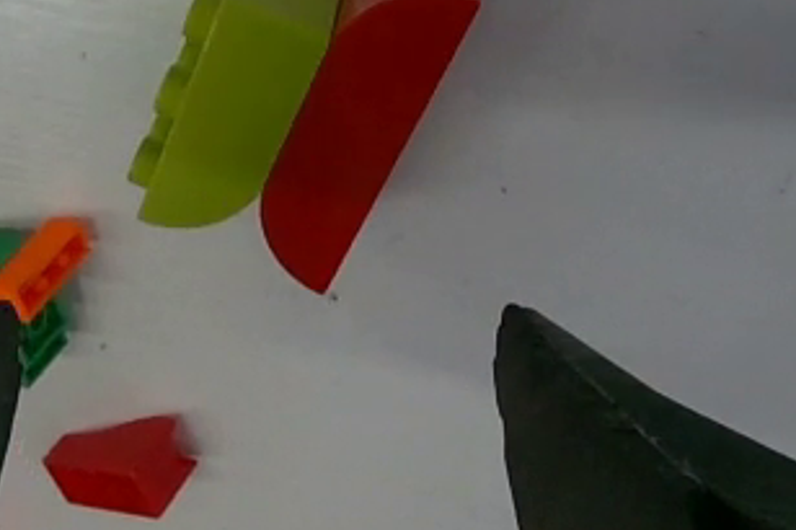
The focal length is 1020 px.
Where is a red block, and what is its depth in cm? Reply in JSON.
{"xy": [409, 6], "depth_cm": 16.3}
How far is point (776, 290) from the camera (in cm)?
21.7
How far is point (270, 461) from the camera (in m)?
0.259
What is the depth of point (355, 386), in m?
0.243
